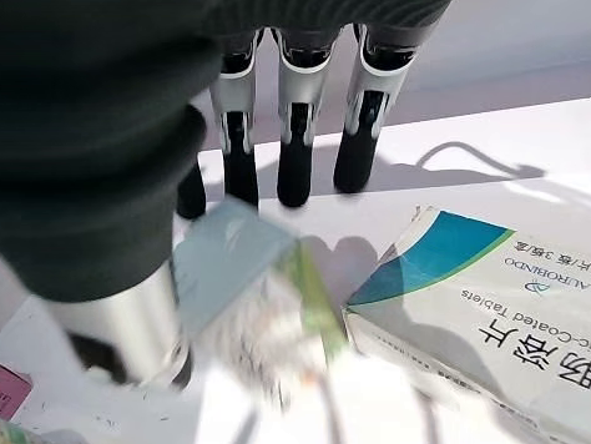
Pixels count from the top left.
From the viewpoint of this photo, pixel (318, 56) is 103 mm away.
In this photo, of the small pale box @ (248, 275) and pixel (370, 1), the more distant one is the small pale box @ (248, 275).
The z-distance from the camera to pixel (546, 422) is 91 mm.
